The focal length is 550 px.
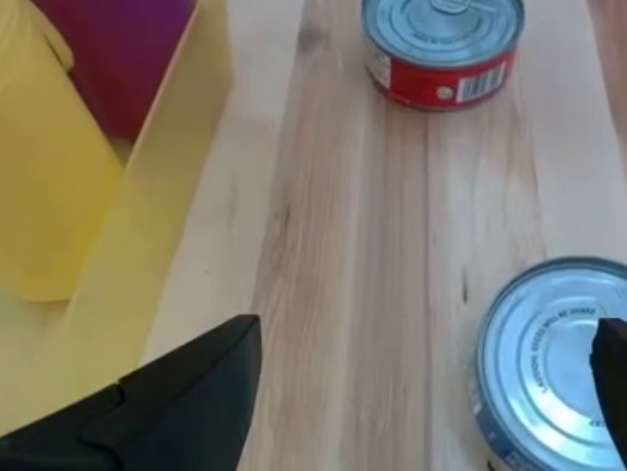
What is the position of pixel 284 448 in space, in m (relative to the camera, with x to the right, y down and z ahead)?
(-0.011, 0.082, 0.212)

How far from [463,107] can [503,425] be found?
172mm

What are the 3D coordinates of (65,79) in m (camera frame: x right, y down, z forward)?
(-0.088, -0.056, 0.209)

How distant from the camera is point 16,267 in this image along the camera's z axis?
225 millimetres

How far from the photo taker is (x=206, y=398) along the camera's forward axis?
0.081 m

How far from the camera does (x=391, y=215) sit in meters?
0.262

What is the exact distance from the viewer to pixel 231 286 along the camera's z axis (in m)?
0.251

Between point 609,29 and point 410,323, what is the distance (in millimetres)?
223

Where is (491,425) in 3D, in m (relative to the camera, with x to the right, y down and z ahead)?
(0.063, 0.067, 0.186)

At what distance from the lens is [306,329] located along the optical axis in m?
0.237

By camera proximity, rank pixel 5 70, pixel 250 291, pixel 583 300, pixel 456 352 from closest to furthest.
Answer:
1. pixel 5 70
2. pixel 583 300
3. pixel 456 352
4. pixel 250 291

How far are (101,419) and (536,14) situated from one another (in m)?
0.340

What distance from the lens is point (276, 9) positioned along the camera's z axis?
347 millimetres

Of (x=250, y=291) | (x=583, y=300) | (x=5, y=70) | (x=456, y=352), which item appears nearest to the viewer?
(x=5, y=70)

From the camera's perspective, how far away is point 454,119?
0.943 ft

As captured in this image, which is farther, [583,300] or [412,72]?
[412,72]

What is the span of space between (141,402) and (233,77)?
270mm

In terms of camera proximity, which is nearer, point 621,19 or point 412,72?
point 412,72

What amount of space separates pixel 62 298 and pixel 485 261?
0.186 m

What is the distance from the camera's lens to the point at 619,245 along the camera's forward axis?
0.239 metres

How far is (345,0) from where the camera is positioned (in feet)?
1.131

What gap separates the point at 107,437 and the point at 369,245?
0.650 ft
